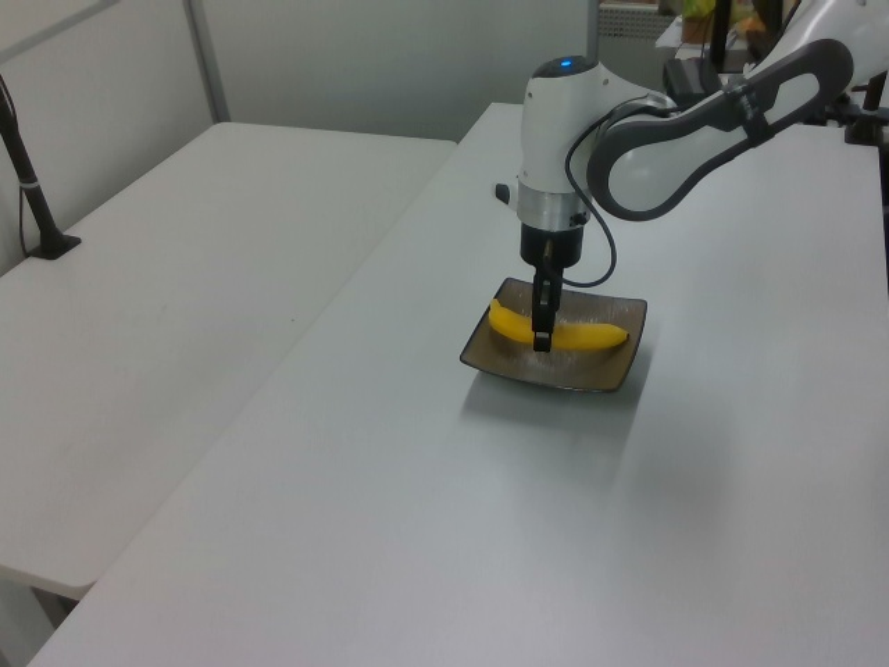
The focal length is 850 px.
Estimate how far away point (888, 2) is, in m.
0.77
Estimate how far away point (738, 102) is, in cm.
79.4
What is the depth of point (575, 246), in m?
1.00
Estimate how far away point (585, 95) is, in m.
0.89
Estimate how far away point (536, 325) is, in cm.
104.1
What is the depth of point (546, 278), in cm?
101.2
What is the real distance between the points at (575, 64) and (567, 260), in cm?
22.5
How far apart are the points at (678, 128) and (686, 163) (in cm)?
3.4
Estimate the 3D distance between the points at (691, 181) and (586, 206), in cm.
15.6
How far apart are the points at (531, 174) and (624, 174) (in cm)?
14.6
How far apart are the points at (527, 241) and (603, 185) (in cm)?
17.3
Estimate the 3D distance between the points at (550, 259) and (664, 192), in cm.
19.5
